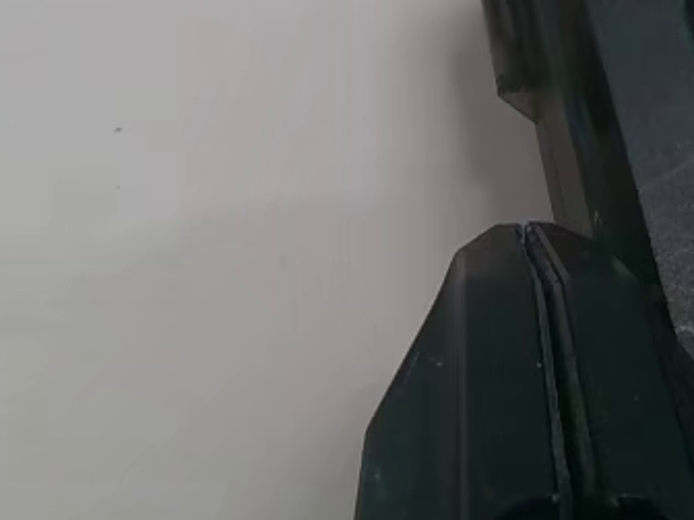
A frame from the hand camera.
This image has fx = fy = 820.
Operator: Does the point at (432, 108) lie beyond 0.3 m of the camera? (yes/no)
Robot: No.
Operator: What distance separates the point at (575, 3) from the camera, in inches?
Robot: 4.1 in.
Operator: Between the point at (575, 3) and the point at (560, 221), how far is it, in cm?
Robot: 2.9 cm.
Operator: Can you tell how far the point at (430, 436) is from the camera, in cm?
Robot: 6.2 cm.
